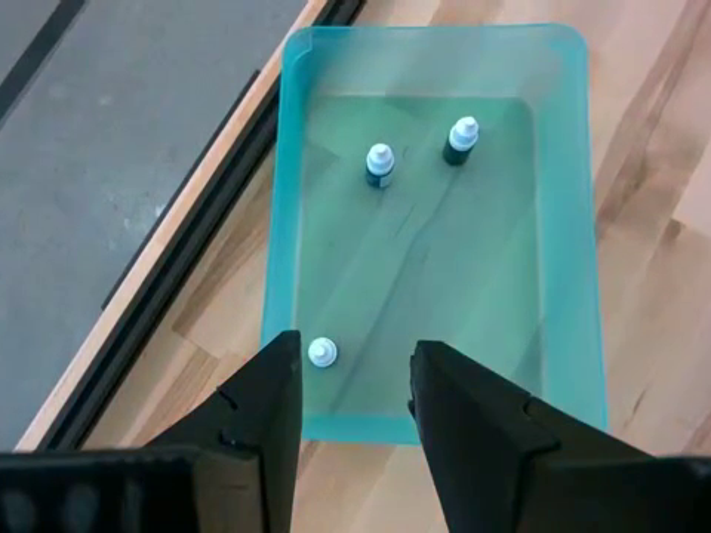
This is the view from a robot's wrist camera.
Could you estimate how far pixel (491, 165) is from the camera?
From where the picture was taken, pixel (491, 165) is about 357 mm away.

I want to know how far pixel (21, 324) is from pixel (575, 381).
The actual distance between pixel (21, 324) and pixel (575, 381) is close to 1359 mm.

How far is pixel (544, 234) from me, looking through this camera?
The camera is separated from pixel (544, 234) by 344 mm.

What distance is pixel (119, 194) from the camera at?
From the viewpoint of this photo, pixel (119, 194) is 1258 mm away.

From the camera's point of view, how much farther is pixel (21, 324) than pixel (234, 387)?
Relative to pixel (234, 387), pixel (21, 324) is further back by 1119 mm.

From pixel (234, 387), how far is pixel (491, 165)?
The segment joining pixel (234, 387) and pixel (491, 165) has a length of 319 mm.

